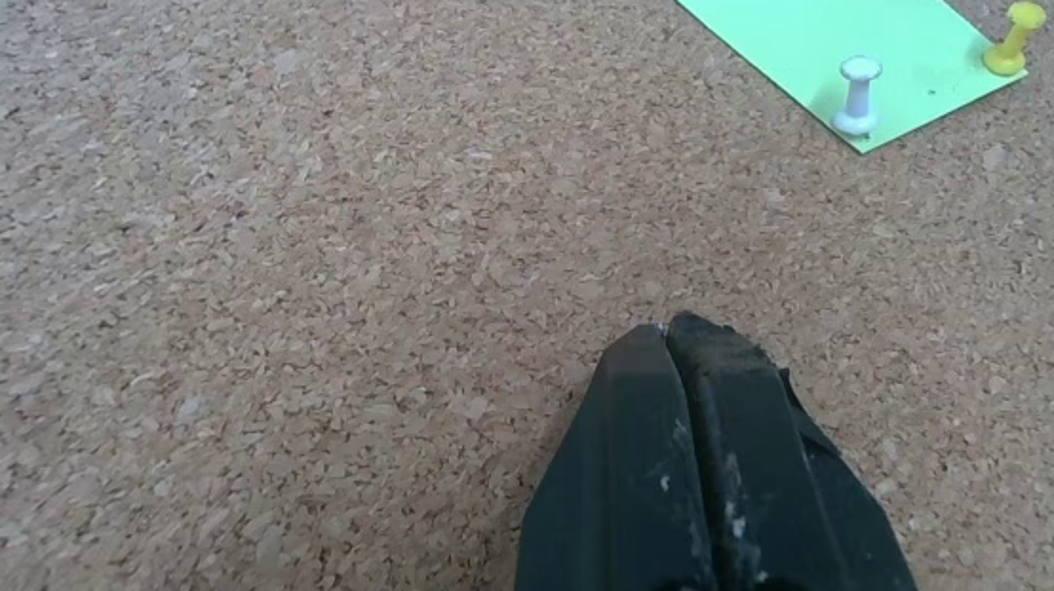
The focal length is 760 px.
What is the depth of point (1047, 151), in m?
0.142
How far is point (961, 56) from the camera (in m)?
0.155
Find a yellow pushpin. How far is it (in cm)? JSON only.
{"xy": [1016, 37], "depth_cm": 14.5}
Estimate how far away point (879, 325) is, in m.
0.114
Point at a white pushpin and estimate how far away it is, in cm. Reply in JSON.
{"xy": [857, 94], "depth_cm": 13.0}
